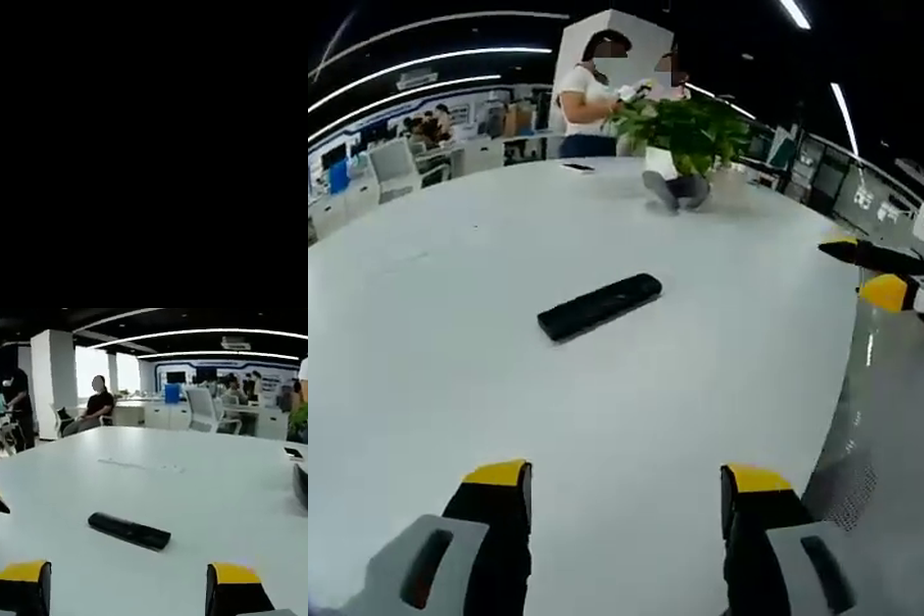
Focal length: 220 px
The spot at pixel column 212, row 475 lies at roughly two feet from the camera.
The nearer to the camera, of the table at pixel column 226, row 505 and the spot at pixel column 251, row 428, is the table at pixel column 226, row 505.
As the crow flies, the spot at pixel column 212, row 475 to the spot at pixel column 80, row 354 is seventeen feet.
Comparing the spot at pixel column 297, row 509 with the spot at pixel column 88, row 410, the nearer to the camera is the spot at pixel column 297, row 509.
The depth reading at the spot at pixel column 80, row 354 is fifteen feet.
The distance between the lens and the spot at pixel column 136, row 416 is eleven feet.
